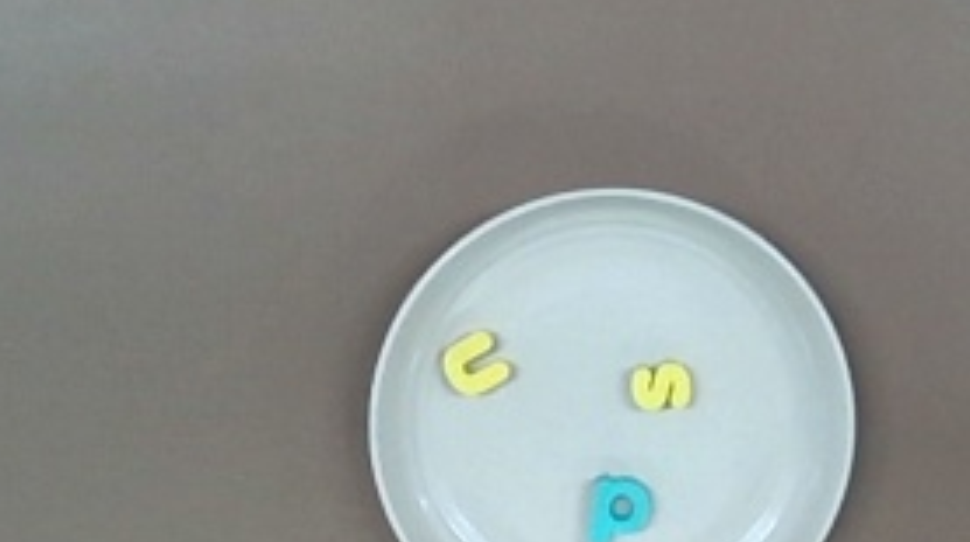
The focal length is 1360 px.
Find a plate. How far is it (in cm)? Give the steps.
Pixel: (611, 435)
Opposite edges: (369, 424), (852, 424)
Size in pixels = 852 - 369 = 483 px
True size ≈ 19.8 cm
Depth = focal length * true size / size in pixels = 1360 * 19.8 / 483 = 55.8 cm
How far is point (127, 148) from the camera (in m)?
0.557
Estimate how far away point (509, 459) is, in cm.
57.2
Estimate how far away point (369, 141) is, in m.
0.558
